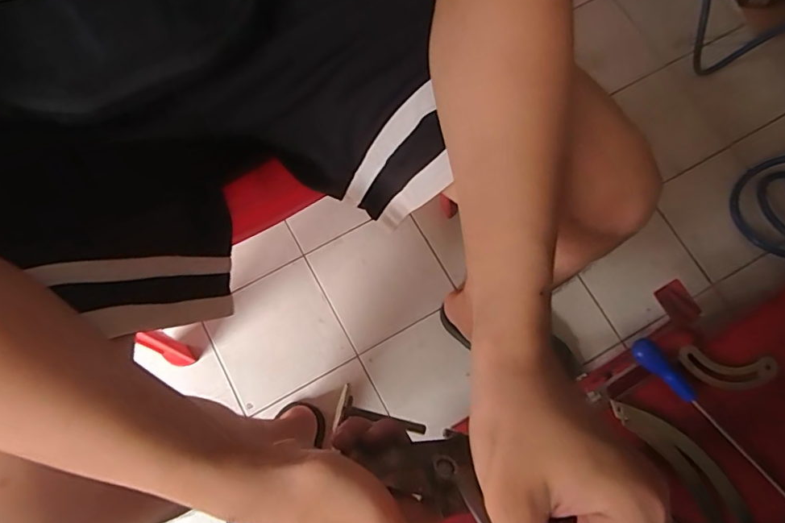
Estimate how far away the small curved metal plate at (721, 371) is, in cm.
62.5
